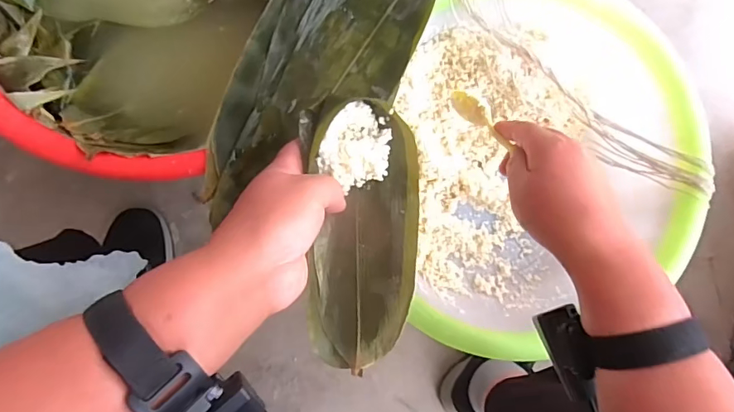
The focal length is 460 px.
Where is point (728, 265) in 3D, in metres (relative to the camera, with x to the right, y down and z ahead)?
(0.640, 0.106, 0.818)

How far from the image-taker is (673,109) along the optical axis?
1.495 feet

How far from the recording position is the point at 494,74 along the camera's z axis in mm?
476

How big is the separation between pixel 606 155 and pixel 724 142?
53.1 cm

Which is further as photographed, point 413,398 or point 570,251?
point 413,398

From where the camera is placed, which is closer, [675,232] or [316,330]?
[316,330]

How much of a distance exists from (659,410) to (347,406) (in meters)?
0.57

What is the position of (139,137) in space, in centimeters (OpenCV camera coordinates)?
(-21.3, -6.4, 43.3)

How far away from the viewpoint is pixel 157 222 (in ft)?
2.36

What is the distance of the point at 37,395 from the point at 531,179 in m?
0.33

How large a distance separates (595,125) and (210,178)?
391 millimetres

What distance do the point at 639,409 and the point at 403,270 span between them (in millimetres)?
166

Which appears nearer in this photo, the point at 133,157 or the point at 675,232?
the point at 133,157

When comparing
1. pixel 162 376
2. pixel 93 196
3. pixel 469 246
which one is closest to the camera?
pixel 162 376

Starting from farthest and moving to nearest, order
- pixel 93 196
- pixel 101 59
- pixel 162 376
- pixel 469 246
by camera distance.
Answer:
1. pixel 93 196
2. pixel 469 246
3. pixel 101 59
4. pixel 162 376

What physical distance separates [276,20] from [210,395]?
0.31 meters

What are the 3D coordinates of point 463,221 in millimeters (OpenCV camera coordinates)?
(112, 18, 536)

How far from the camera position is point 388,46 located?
1.355 ft

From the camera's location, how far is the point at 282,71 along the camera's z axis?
0.40 meters

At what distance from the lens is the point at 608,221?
32.1 centimetres

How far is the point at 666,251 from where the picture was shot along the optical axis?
45.7 centimetres

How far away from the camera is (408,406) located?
2.546 ft

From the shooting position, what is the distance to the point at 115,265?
1.231 ft
